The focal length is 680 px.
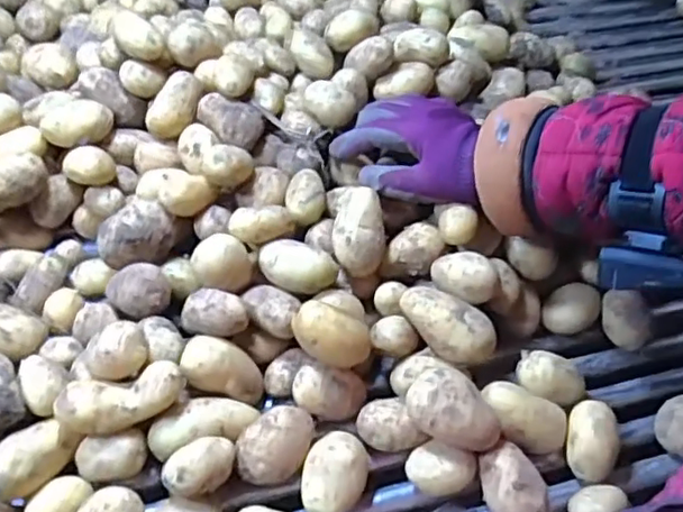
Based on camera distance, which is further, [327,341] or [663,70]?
[663,70]

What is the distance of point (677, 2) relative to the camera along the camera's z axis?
0.85m

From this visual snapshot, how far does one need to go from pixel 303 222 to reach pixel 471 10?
1.070 feet

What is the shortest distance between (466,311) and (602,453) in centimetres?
13.2

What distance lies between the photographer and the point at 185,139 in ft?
1.83

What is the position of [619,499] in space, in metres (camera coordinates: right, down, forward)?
(0.183, 0.160, 0.448)

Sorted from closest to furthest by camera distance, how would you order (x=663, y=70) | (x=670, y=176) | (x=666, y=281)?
(x=670, y=176) < (x=666, y=281) < (x=663, y=70)

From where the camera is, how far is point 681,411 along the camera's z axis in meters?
0.48

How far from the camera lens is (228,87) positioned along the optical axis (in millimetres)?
551

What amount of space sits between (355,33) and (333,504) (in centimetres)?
39.9

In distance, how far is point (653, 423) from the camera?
1.659 ft

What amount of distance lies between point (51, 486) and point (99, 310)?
13.2 cm

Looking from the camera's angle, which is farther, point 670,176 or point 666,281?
point 666,281

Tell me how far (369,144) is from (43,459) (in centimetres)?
32.7

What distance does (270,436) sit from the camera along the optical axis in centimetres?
45.7

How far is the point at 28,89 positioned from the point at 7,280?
184mm

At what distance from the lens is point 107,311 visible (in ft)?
1.71

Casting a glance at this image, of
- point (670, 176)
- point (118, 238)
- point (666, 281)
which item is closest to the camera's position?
point (670, 176)

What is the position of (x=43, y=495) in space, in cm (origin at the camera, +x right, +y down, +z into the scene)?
(-19.5, 15.7, 44.4)

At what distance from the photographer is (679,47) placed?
824mm

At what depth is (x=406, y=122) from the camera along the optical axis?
20.96 inches

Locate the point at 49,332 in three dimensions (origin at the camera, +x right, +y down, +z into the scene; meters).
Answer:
(-0.228, 0.060, 0.531)

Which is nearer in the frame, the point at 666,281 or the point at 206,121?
the point at 666,281
